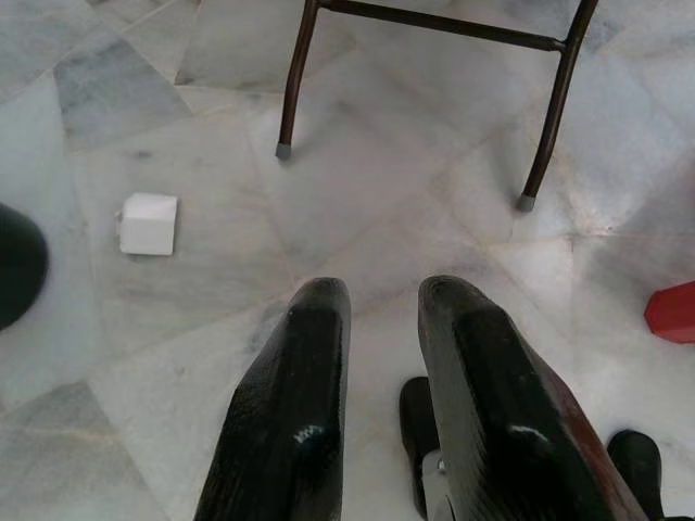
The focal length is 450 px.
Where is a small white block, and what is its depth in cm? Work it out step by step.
Pixel: (147, 224)
Edge pixels: (144, 254), (150, 193)
Apparent size = √((150 − 144)² + (254 − 193)²) = 61 px
Real size ≈ 10.6 cm
Depth = focal length × real size / apparent size = 450 × 10.6 / 61 = 78.2 cm
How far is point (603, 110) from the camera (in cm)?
75.8
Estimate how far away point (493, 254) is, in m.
0.707
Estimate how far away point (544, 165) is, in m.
0.666
